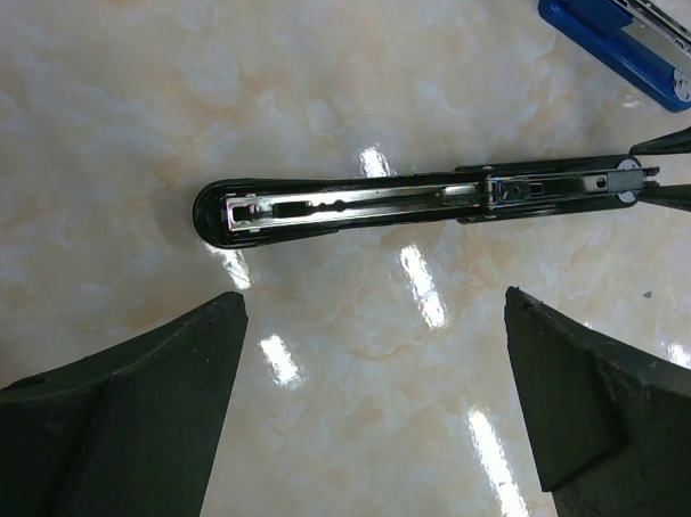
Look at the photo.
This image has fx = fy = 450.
Tell me the sideways offset of the blue stapler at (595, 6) relative to the end effector. Report lengths in mm. A rough figure will do. Just the number. Use signs: + is right.
129

Still short of the blue stapler after the jaws advance 90 millimetres straight ahead?
Yep

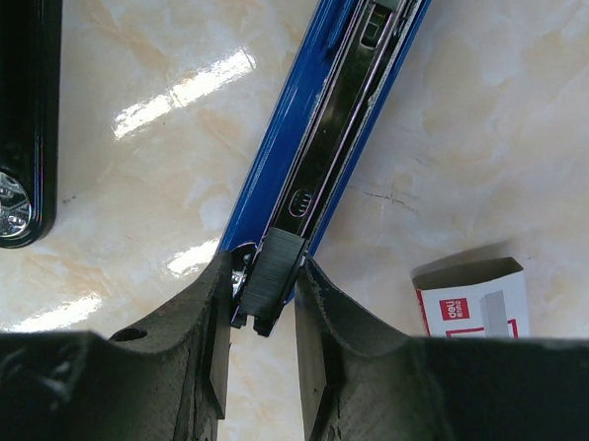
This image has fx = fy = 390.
Tell me the sideways offset of the red label at (453, 308) relative to the end effector. Report lengths in mm. A rough figure will do. Just the number. Use signs: + is right.
73

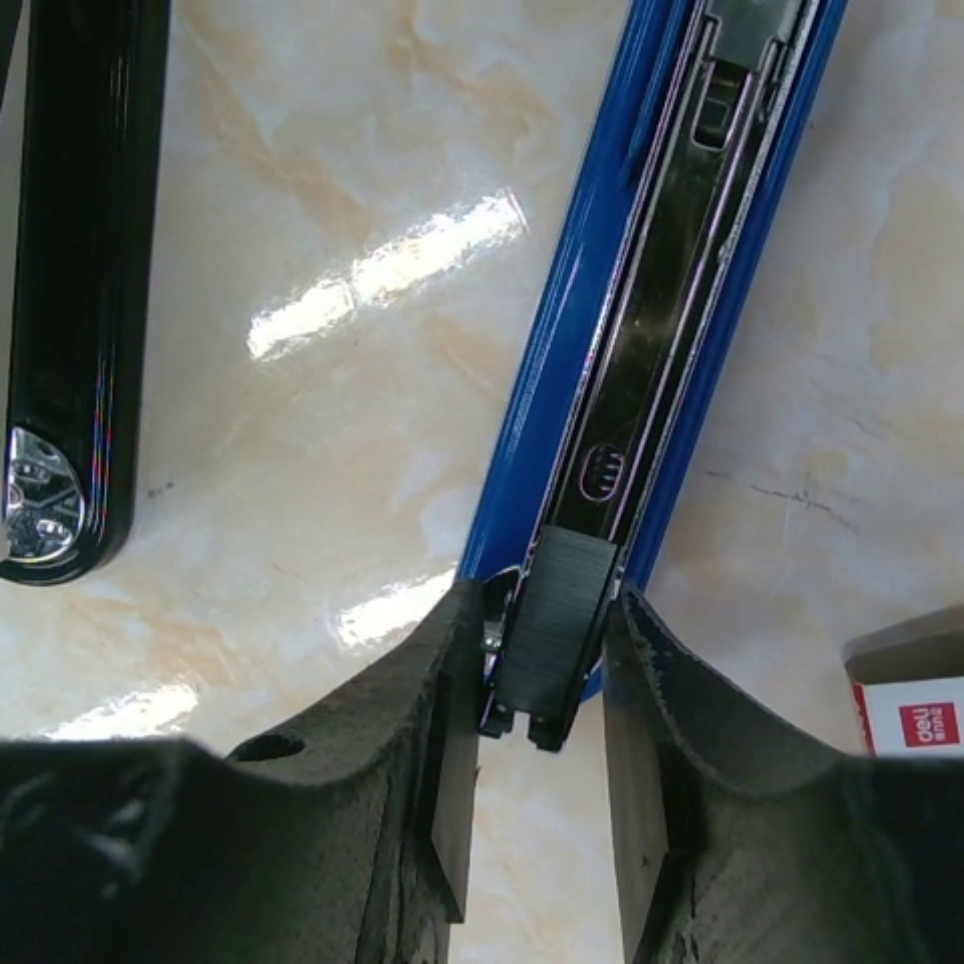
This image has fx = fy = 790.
Tell me the sideways offset of the red label at (930, 724) relative to the end effector. Report lengths in mm. A rough figure will do. Just the number. Positive means right.
75

